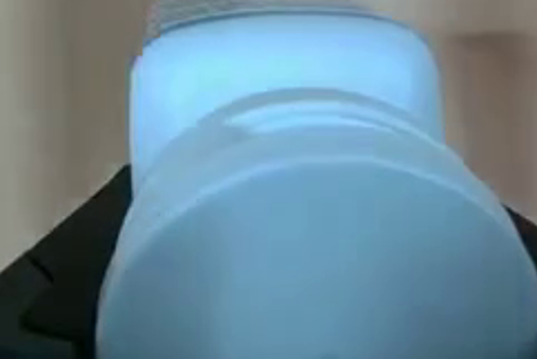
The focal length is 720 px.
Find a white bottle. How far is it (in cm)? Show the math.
Position in the image: (321, 319)
Endpoints: (125, 221), (509, 221)
Span in pixels = 509 - 125 = 384 px
Actual span ~ 3.4 cm
Distance = focal length * actual span / span in pixels = 720 * 3.4 / 384 = 6.4 cm
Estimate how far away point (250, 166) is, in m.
0.063
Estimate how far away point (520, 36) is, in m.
0.319
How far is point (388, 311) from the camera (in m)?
0.063
